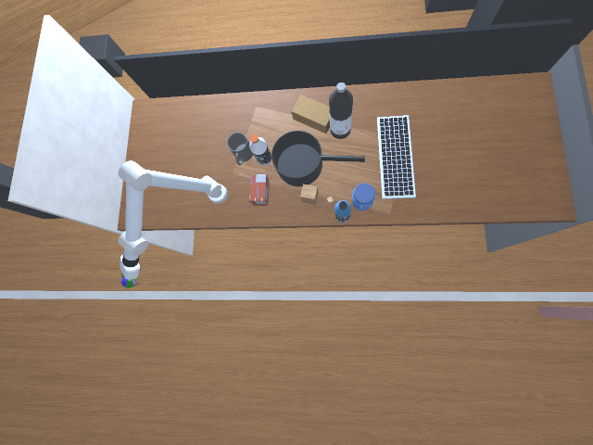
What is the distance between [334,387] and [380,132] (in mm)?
1457

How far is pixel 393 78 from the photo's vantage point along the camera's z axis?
5.435 ft

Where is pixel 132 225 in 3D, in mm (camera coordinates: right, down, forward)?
(-501, 10, 1058)

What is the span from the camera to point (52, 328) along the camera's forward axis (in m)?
2.286

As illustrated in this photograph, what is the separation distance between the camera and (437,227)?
213.3 centimetres

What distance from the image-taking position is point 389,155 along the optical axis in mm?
1413

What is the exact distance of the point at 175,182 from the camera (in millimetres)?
1128

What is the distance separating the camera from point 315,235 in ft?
7.264

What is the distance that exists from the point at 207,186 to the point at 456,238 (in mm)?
1554

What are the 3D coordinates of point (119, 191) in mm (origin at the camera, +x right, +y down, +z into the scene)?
(-783, -137, 1522)

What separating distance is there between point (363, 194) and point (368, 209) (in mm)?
100

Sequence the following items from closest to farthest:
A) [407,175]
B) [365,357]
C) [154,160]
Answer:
[407,175] → [154,160] → [365,357]

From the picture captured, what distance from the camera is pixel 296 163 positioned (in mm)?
1468

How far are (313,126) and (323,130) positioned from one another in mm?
50

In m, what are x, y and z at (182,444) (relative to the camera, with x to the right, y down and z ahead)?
(-0.669, 1.308, 2.035)

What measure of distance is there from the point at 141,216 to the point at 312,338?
137.2 cm

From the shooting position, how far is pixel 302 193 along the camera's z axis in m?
1.357

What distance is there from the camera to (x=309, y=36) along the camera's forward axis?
2542 mm

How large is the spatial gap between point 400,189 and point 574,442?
1709 millimetres

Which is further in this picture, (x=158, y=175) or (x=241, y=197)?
(x=241, y=197)

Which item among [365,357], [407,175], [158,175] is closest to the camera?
[158,175]

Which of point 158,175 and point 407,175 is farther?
point 407,175
